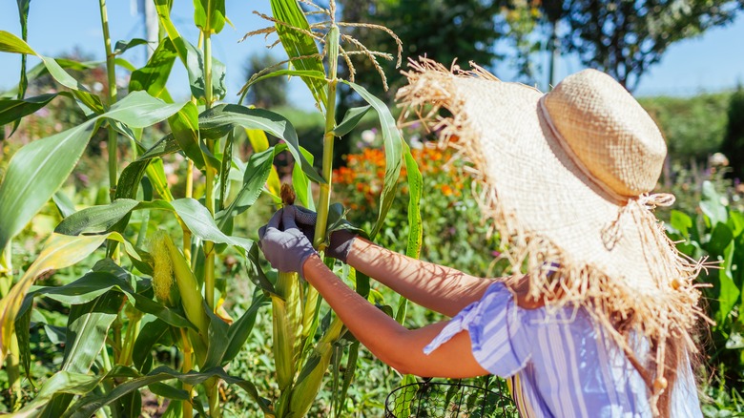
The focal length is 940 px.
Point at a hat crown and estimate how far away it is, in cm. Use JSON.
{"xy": [608, 132], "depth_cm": 117.7}
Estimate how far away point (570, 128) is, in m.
1.201
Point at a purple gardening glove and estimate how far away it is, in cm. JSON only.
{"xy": [308, 230], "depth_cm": 151.1}
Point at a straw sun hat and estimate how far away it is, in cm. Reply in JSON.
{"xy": [569, 193], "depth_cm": 118.8}
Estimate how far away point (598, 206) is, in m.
1.201
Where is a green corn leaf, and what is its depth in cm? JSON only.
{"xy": [125, 208], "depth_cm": 139.3}
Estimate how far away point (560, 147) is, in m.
1.222
